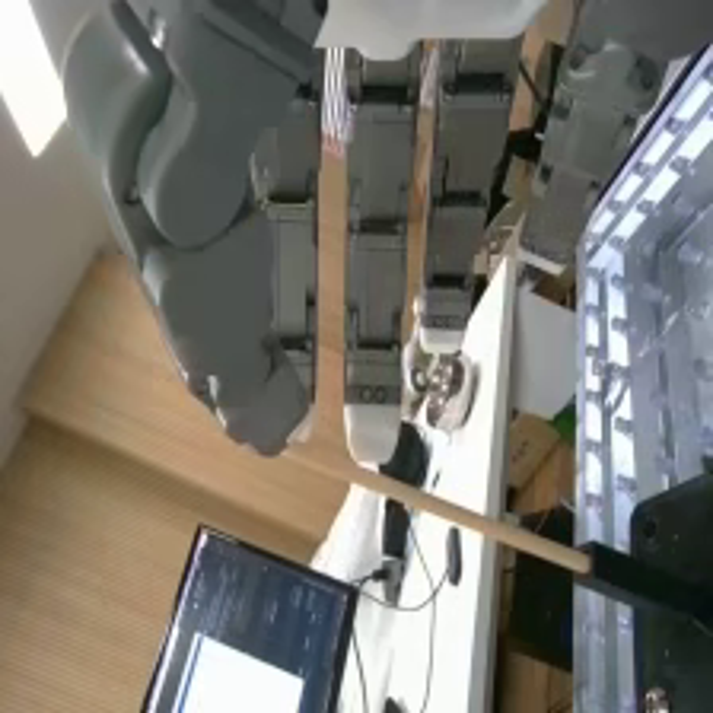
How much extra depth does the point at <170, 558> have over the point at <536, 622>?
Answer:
~1.5m.
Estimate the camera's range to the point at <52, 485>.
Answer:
~2.4m.
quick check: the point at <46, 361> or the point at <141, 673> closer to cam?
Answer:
The point at <141, 673>.
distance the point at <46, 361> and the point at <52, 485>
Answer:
~0.6m.
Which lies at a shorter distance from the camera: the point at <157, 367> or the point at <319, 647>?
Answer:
The point at <319, 647>.
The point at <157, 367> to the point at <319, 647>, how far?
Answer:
~2.2m.
